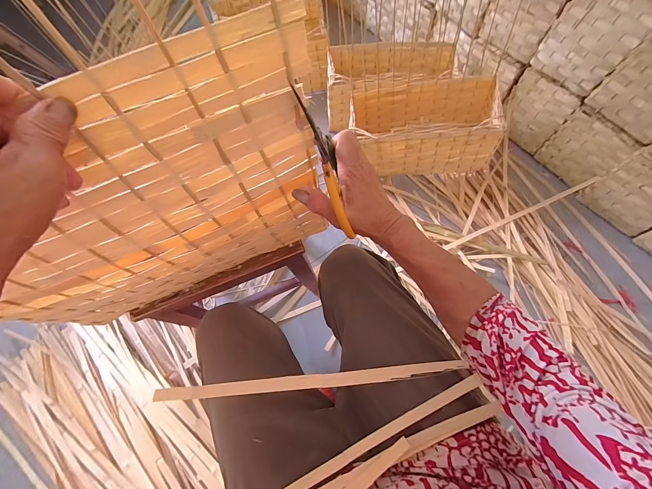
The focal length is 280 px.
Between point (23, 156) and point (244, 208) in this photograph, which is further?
point (244, 208)

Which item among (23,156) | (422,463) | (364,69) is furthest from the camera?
(364,69)

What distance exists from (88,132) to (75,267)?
6.29 inches

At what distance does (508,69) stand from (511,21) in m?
0.12

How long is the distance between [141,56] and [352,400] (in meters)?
0.45

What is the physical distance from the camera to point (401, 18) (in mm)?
1087

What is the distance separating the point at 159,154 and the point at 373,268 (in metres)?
0.30

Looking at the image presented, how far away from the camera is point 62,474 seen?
2.326 ft

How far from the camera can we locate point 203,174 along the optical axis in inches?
10.45

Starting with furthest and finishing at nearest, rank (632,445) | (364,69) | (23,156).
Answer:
(364,69)
(632,445)
(23,156)

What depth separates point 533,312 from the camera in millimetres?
771

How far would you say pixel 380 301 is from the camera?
0.39 meters

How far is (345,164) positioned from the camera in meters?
0.32

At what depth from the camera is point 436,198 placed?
3.068 ft

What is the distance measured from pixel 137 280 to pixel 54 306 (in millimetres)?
98

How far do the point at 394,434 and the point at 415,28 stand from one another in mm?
1304

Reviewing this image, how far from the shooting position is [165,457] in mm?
694

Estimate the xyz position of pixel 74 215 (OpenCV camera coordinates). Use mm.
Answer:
(-220, -25, 245)

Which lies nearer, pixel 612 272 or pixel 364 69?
pixel 612 272

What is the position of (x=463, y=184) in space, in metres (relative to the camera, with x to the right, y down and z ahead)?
(0.452, -0.199, 0.924)

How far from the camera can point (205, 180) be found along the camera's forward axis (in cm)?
27.0

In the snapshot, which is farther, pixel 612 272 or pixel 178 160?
pixel 612 272

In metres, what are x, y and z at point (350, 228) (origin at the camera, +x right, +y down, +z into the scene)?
(0.028, -0.018, 0.316)
